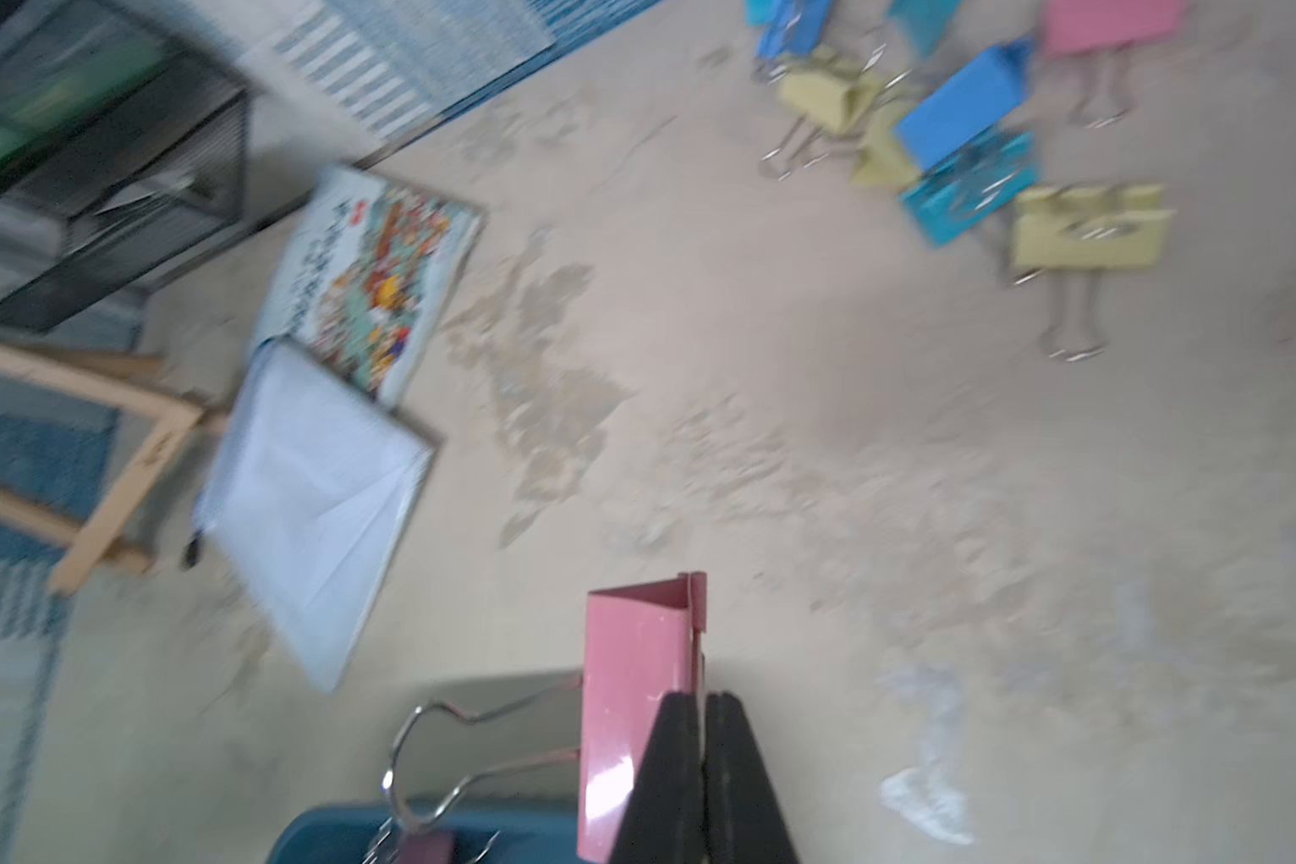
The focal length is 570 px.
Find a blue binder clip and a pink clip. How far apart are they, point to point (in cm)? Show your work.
Blue binder clip: pixel (978, 181), depth ~ 26.4 cm
Pink clip: pixel (1113, 12), depth ~ 25.5 cm
Gap in the image plane ~ 8.8 cm
Depth gap = 26.4 - 25.5 = 0.9 cm
Distance = sqrt(gap in the image plane**2 + depth gap**2) = sqrt(8.8**2 + 0.9**2) = 8.8 cm
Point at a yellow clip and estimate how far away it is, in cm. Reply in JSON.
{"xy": [1079, 227], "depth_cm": 24.6}
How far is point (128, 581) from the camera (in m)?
0.544
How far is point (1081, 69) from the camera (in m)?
0.273
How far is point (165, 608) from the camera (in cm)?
50.5
